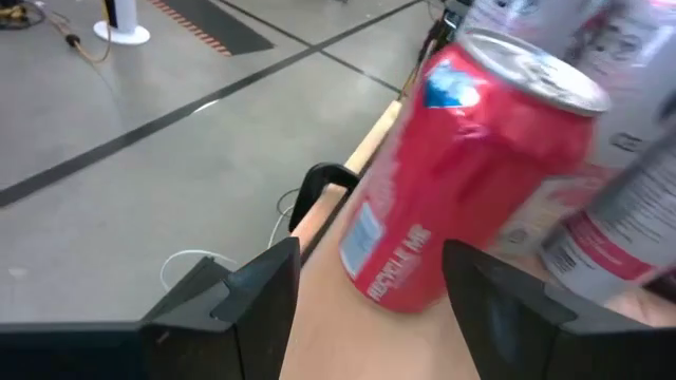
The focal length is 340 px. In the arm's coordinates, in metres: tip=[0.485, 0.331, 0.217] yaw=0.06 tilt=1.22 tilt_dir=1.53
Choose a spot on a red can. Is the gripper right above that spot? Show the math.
Red can: at (491, 132)
Going straight down, the gripper lands at: (326, 342)
Gap right in the image ≈ 0.023 m
Gap up in the image ≈ 0.015 m
Image right, in the arm's axes = (cos(yaw), sin(yaw)) = (cos(0.06), sin(0.06)) = (0.998, 0.060)
Image up, in the arm's axes = (-sin(yaw), cos(yaw)) = (-0.060, 0.998)
Move = gap right × image right + gap up × image up = 0.023 × (0.998, 0.060) + 0.015 × (-0.060, 0.998) = (0.022, 0.016) m
Goal = tip + move = (0.485, 0.331) + (0.022, 0.016) = (0.507, 0.347) m
Length of the move = √(0.022² + 0.016²) = 0.027 m
Lined up (within 0.02 m)? 0.027 ≥ 0.02, so no
